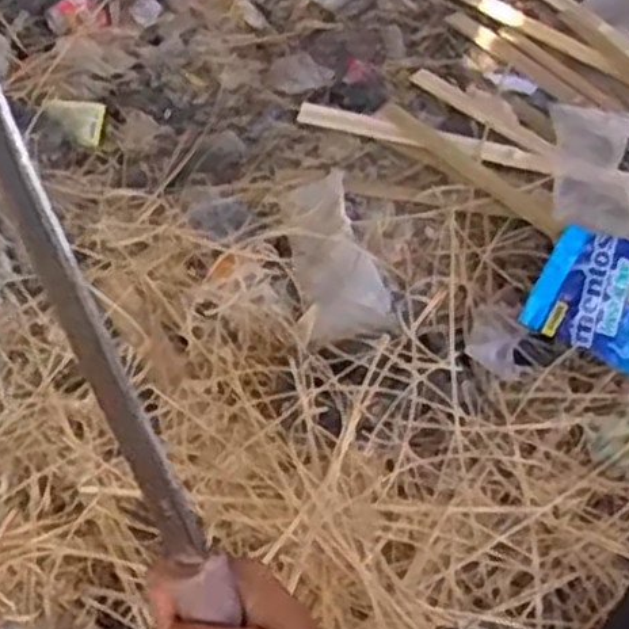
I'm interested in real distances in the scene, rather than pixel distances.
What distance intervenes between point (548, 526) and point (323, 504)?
9.72 inches

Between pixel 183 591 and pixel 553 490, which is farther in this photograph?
pixel 553 490

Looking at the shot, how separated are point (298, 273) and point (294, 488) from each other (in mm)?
364

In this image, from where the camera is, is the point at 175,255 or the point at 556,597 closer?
the point at 556,597

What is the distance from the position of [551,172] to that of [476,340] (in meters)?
0.289

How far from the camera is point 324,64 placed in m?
1.397

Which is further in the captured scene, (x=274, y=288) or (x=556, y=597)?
(x=274, y=288)

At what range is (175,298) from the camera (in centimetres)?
100.8

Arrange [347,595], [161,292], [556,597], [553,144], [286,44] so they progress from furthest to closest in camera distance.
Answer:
[286,44] → [553,144] → [161,292] → [556,597] → [347,595]

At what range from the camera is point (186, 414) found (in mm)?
864

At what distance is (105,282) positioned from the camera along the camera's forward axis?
40.46 inches

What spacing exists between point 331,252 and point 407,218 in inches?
5.66

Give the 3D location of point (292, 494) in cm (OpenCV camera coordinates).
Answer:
(-1.9, 15.5, 84.5)

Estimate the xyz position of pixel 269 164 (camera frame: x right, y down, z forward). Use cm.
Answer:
(-5.9, -19.4, 126.8)

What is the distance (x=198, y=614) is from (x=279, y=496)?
0.384 m

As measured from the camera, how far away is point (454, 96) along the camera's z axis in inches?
53.15

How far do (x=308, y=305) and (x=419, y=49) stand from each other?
0.503m

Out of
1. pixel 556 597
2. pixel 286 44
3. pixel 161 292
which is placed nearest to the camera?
pixel 556 597

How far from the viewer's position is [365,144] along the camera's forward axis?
1275 mm

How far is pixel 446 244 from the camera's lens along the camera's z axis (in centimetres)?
116.3

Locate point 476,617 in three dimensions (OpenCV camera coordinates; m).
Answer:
(0.145, 0.272, 0.876)

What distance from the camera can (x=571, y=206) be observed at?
1209mm

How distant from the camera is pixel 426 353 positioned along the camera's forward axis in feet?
3.337
